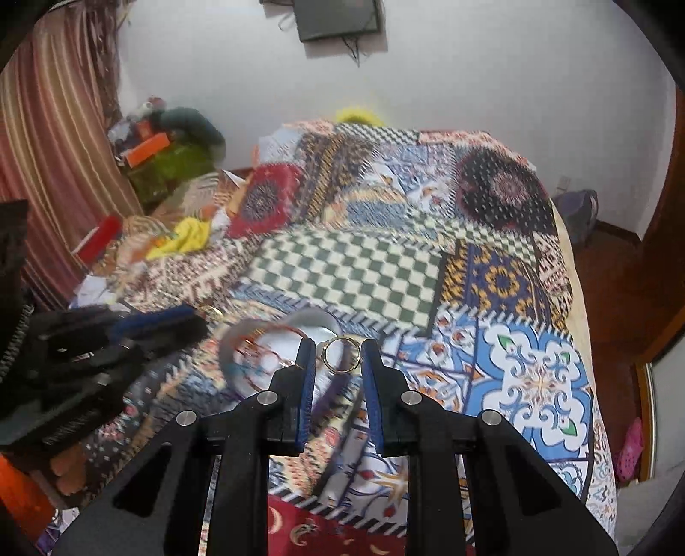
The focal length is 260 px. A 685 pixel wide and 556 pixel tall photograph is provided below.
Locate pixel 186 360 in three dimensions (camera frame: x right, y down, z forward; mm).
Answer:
(-146, 77, 225)

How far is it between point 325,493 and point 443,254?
254 mm

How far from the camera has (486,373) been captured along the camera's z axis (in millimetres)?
184

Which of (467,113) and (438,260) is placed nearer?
(438,260)

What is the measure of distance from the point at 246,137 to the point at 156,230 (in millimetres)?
941

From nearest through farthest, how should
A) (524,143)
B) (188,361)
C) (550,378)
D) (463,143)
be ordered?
(550,378) → (188,361) → (463,143) → (524,143)

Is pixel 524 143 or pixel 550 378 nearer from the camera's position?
pixel 550 378

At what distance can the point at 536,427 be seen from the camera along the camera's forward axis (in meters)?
0.140

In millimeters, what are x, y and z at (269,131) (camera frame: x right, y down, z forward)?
(-384, -909, 1367)

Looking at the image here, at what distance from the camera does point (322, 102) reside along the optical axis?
1168 millimetres

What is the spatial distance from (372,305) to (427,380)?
0.284 feet

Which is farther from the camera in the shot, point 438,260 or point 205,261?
point 205,261

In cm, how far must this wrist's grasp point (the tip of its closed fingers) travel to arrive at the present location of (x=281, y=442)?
6.7

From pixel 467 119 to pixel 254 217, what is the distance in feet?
3.817

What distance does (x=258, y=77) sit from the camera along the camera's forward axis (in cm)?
110.4

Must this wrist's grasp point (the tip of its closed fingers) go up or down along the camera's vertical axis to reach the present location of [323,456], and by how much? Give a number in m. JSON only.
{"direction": "down", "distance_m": 0.085}

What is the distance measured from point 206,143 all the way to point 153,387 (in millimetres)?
1721

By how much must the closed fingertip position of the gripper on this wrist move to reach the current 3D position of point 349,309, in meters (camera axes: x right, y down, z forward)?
(0.013, -0.012, 0.119)

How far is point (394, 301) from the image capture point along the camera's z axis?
247 mm

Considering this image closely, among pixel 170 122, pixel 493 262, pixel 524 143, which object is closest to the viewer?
pixel 493 262

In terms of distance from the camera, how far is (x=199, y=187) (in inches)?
39.18

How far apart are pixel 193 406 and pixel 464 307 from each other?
0.261 metres

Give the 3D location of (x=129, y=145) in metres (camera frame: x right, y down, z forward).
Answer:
(-1.286, -0.867, 1.121)

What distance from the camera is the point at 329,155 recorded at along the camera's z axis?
579mm

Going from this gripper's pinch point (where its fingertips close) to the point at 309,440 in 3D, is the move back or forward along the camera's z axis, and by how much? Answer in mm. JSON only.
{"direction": "forward", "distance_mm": 38}

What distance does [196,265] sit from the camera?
318 millimetres

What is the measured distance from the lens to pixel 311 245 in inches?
11.64
